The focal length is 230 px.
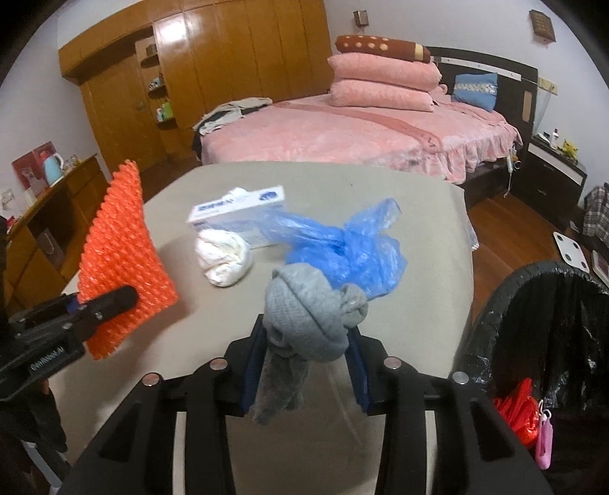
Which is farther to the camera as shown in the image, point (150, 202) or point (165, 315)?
point (150, 202)

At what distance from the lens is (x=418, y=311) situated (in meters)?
0.170

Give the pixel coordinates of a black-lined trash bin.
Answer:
[552, 324]

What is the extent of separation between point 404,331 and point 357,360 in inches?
3.85

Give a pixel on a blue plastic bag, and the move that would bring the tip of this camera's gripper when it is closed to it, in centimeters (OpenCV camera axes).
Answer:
(343, 248), offset (3.0, -4.6, 5.6)

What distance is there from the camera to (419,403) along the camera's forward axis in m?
0.054

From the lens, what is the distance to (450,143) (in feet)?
2.314

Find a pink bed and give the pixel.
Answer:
(362, 133)

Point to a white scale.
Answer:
(571, 248)

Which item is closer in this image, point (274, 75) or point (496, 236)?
point (496, 236)

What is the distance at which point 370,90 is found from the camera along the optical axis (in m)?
0.985

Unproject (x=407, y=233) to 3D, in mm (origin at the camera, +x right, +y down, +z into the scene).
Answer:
(112, -29, 238)

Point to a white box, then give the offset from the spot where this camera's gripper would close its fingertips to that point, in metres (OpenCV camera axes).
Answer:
(236, 209), offset (-0.066, -0.085, 0.085)

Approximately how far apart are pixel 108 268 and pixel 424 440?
0.630ft

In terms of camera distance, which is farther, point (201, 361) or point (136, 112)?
point (136, 112)

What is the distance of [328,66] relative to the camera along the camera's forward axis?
2.543 m

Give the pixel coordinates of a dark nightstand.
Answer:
[552,171]

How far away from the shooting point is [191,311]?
20.0cm

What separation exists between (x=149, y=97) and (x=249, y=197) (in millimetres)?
3328

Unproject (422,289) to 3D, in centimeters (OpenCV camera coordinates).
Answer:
(10.3, 2.5, 18.4)

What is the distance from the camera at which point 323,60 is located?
8.044ft

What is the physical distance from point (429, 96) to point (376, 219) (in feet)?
4.313

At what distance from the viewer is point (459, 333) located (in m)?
0.148
